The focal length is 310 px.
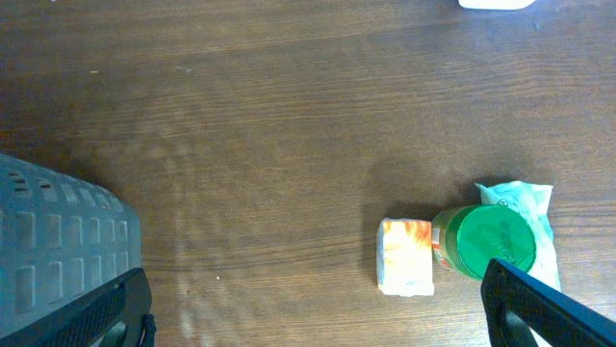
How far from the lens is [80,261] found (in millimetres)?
249

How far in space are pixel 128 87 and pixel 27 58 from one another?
0.155m

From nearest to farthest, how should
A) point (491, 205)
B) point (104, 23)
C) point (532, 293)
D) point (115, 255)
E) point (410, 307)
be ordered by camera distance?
1. point (532, 293)
2. point (491, 205)
3. point (115, 255)
4. point (410, 307)
5. point (104, 23)

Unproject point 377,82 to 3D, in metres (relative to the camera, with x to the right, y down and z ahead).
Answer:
(0.084, -0.113, 0.383)

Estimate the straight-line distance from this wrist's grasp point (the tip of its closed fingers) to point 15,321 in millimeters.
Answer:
203

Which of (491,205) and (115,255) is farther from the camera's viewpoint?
(115,255)

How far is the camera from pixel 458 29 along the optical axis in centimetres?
38.9

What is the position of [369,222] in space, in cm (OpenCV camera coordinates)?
(6.8, 5.4, 35.5)

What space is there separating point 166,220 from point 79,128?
0.171 meters

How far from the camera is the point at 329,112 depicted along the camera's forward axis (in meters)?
0.380

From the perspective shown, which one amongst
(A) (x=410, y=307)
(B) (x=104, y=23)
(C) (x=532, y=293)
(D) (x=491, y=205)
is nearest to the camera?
(C) (x=532, y=293)

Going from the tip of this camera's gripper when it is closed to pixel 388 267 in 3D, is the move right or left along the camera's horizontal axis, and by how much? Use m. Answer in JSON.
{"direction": "right", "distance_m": 0.081}

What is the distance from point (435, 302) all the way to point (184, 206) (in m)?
0.304

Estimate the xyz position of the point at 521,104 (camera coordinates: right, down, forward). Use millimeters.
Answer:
(252, -83, 367)

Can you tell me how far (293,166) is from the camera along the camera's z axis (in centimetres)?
37.2

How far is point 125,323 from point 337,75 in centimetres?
35.6

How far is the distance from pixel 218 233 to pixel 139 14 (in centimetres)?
31.7

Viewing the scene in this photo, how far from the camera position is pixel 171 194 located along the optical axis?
37.5 cm

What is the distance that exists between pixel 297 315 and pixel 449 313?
6.42 inches

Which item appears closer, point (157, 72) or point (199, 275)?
point (199, 275)

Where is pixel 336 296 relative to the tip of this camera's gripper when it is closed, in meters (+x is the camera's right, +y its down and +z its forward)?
(0.031, 0.100, 0.248)

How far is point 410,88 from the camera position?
1.245 feet

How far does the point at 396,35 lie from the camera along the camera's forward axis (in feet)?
1.288

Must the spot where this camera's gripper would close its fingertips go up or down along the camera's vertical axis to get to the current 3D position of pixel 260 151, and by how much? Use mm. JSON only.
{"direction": "up", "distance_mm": 61}

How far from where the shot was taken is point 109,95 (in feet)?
1.319

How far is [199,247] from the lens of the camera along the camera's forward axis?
14.23 inches

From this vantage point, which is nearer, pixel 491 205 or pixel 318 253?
pixel 491 205
